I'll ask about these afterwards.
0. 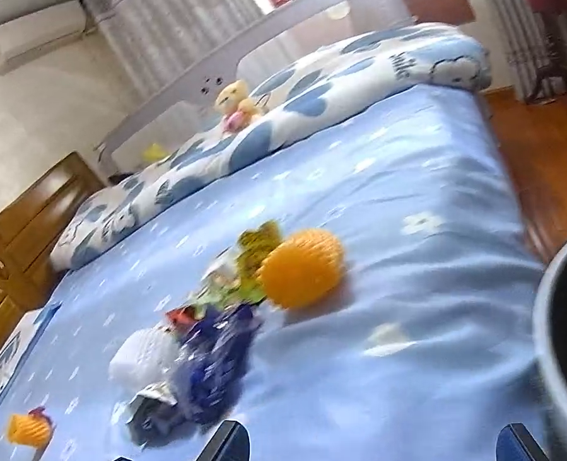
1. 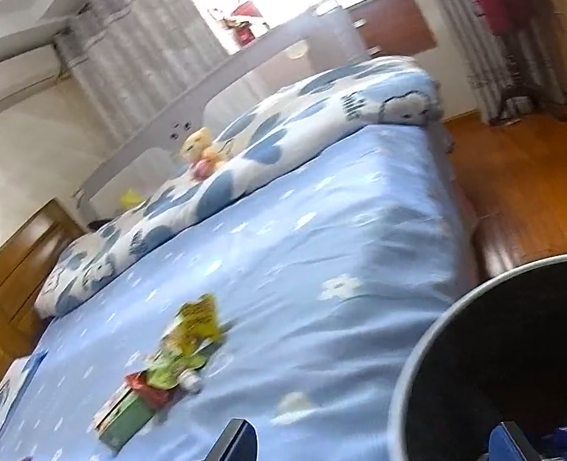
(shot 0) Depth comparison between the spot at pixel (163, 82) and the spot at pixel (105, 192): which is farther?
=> the spot at pixel (163, 82)
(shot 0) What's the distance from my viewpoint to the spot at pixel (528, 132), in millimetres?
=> approx. 1337 mm
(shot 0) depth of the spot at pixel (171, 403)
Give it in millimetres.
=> approx. 270 mm
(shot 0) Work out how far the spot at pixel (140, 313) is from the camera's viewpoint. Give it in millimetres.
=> approx. 605 mm
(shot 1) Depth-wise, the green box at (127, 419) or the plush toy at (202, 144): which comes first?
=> the green box
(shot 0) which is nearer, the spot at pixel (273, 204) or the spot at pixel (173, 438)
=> the spot at pixel (173, 438)
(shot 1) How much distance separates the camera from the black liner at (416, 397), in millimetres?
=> approx. 168 mm
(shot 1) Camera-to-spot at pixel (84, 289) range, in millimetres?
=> approx. 1335 mm
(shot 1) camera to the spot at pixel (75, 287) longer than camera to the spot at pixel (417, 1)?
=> no
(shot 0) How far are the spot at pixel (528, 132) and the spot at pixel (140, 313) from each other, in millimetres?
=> approx. 1510 mm
